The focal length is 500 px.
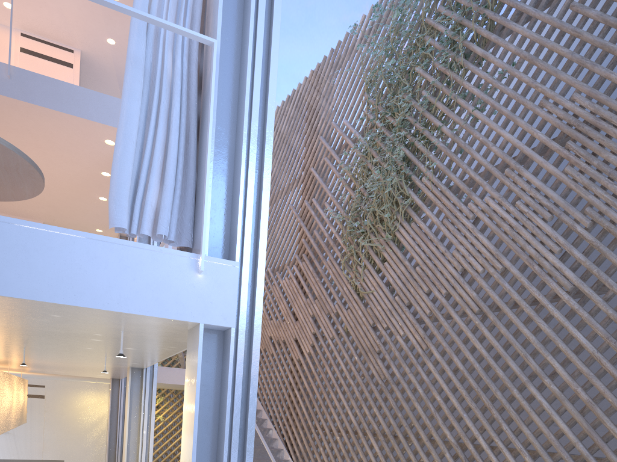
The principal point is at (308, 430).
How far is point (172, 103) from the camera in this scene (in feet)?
4.11

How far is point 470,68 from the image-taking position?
2839mm

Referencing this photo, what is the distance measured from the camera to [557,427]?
146 inches

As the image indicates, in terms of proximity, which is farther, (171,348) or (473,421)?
(473,421)

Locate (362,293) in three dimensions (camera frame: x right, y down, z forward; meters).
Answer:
(0.39, -1.00, 3.63)

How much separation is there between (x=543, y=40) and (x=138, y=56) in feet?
7.35

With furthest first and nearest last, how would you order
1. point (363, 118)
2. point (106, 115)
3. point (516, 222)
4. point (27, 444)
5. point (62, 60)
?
point (27, 444)
point (62, 60)
point (363, 118)
point (106, 115)
point (516, 222)

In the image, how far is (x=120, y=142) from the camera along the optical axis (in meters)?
1.20

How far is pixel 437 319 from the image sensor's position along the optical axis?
10.3 feet

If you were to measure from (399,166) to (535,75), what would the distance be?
0.90 m

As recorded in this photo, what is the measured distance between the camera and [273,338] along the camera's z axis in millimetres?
4829

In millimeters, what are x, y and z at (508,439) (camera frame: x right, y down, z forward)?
(1044, 49, 2592)

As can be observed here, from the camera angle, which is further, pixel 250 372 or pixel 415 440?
pixel 415 440

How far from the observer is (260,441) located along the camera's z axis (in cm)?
452

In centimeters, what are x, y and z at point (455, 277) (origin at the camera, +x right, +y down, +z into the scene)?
(85, -89, 288)

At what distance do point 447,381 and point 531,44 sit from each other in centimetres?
179

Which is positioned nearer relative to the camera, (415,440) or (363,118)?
(415,440)

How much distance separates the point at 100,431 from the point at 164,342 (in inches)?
205

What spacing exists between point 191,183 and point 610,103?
1.98 m

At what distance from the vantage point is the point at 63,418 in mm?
6159

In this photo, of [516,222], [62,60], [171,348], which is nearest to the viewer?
[171,348]

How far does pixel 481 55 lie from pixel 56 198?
3123 millimetres

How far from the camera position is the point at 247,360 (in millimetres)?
1292
